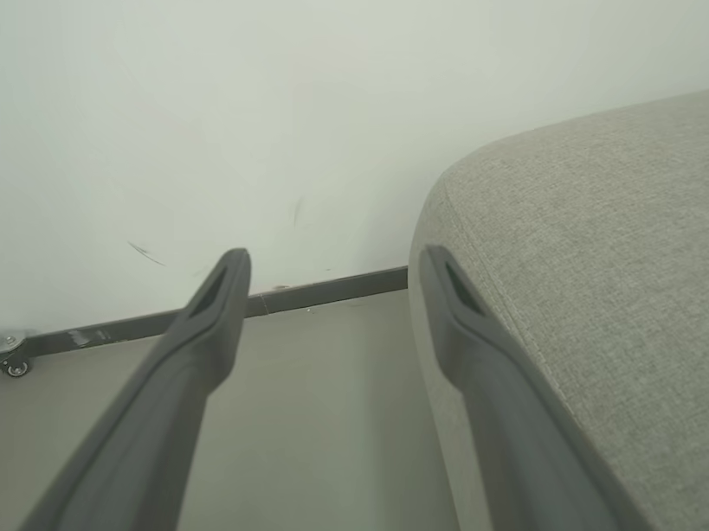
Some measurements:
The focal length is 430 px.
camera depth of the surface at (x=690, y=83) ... 23.7 inches
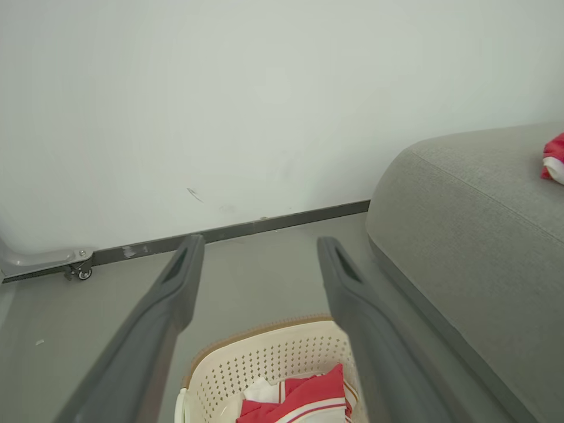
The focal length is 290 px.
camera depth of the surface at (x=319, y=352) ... 20.4 inches
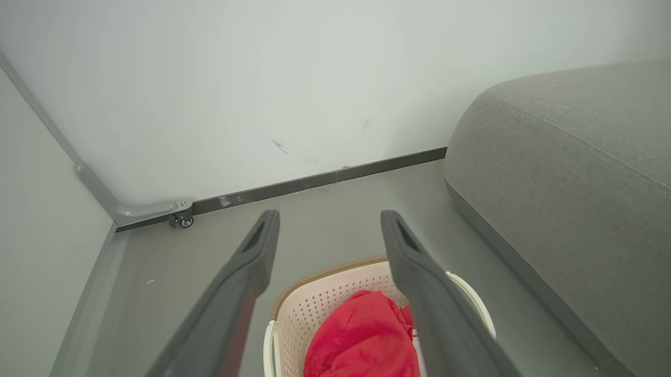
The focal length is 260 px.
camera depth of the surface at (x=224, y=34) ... 22.3 inches
